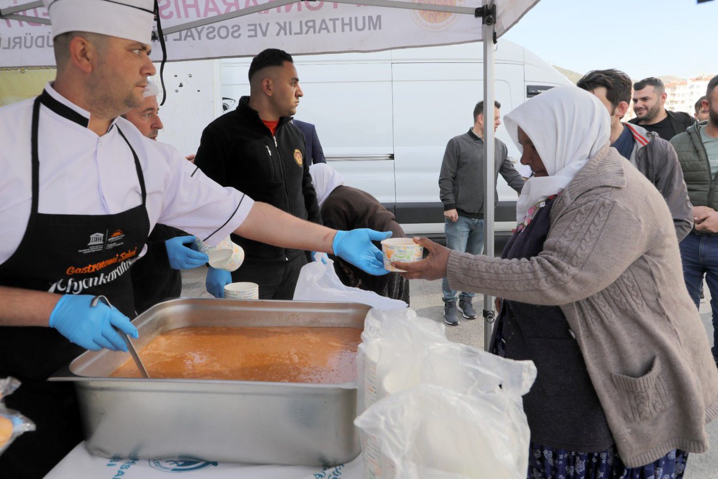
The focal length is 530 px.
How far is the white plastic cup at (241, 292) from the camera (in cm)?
188.9
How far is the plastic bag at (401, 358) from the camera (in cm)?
99.4
